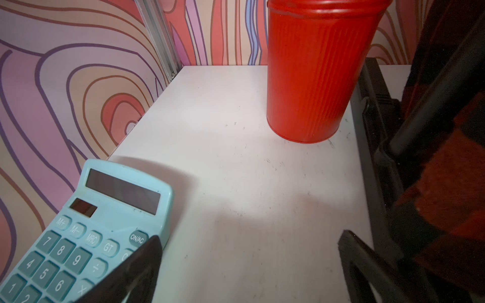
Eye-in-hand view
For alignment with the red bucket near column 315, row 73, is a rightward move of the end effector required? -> Yes
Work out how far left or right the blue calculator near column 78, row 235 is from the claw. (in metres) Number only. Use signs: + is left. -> 0.148
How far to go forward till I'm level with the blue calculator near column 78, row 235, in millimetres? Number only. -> 40
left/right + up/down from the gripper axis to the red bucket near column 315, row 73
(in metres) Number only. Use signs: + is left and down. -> (-0.068, -0.075)
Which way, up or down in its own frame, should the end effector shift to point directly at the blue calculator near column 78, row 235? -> down
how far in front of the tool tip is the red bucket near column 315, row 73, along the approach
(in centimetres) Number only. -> 11.3
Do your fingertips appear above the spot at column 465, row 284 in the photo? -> Yes
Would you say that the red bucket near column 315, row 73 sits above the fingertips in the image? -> Yes
